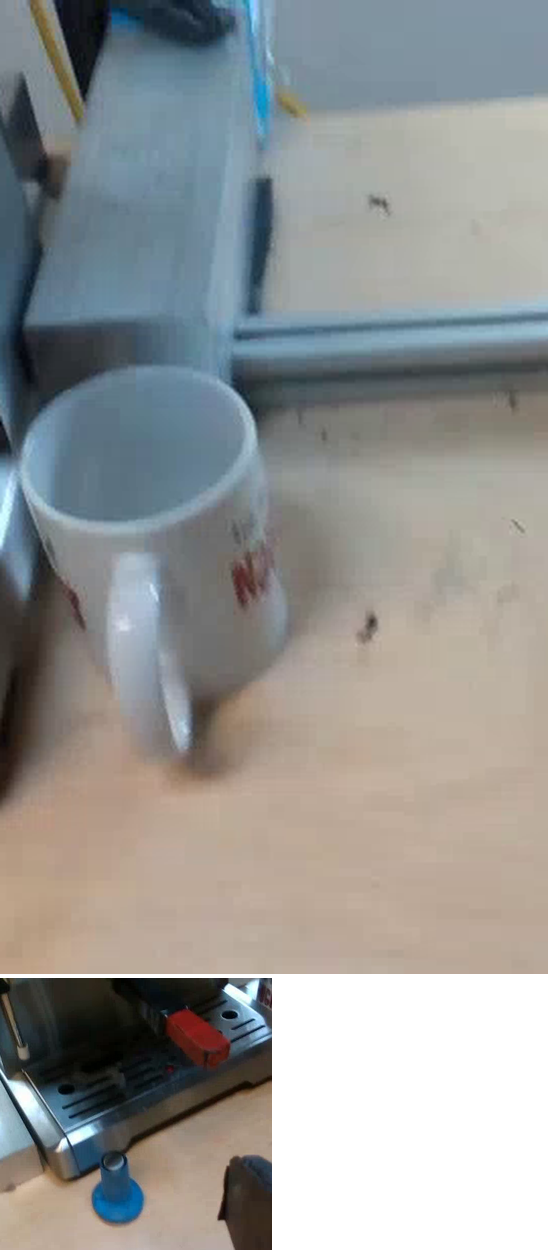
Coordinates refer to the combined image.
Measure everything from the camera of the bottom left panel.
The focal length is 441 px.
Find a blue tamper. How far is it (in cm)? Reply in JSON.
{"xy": [118, 1190], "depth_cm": 40.1}
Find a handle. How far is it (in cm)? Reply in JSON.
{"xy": [142, 989], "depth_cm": 34.5}
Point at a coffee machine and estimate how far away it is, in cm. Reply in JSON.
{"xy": [73, 997], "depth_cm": 49.0}
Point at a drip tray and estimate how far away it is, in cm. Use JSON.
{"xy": [138, 1095], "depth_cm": 46.1}
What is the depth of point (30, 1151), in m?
0.44
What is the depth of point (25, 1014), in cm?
47.5
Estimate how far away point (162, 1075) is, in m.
0.48
